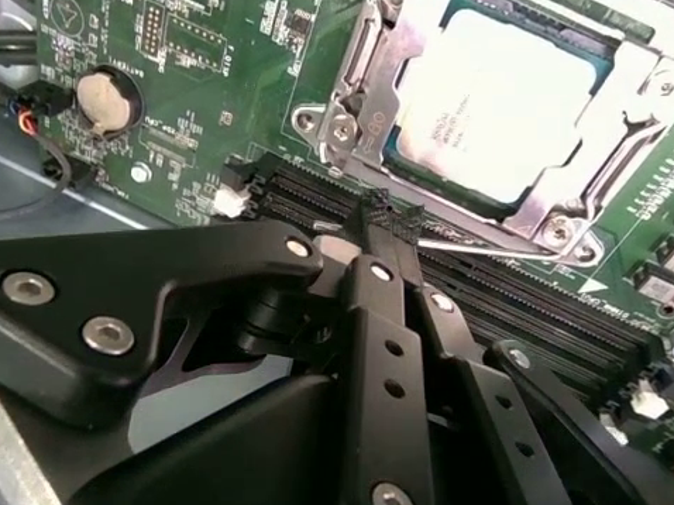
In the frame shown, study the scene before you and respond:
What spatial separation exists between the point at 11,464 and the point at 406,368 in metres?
0.056

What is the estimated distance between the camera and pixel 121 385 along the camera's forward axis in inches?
2.64

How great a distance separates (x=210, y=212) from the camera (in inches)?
8.07

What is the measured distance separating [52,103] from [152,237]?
0.124m

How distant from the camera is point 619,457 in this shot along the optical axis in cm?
9.6

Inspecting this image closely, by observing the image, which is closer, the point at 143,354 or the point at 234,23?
the point at 143,354

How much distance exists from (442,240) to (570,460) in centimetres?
9.2

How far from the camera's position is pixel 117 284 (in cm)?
8.0

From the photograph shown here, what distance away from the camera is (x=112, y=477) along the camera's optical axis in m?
0.058

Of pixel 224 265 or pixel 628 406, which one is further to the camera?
pixel 628 406

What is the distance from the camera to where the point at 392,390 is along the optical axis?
83 mm

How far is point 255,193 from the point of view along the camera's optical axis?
7.11 inches

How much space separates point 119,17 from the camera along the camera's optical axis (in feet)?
0.571

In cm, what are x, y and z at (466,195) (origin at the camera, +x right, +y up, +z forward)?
(3.8, 1.7, 16.6)

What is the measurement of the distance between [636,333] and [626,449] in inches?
3.52

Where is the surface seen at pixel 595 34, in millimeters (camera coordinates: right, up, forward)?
(62, 52, 135)

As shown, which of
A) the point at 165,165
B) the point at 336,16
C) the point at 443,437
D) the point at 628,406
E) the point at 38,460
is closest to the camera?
the point at 38,460

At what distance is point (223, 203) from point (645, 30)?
123 millimetres

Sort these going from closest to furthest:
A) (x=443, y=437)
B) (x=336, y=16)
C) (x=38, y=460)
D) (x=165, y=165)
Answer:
(x=38, y=460) < (x=443, y=437) < (x=336, y=16) < (x=165, y=165)

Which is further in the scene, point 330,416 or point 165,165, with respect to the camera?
point 165,165

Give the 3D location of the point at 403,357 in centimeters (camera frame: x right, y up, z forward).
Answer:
(1.1, -1.7, 9.1)

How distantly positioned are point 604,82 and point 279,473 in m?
0.122

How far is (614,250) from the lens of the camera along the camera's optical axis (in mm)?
166
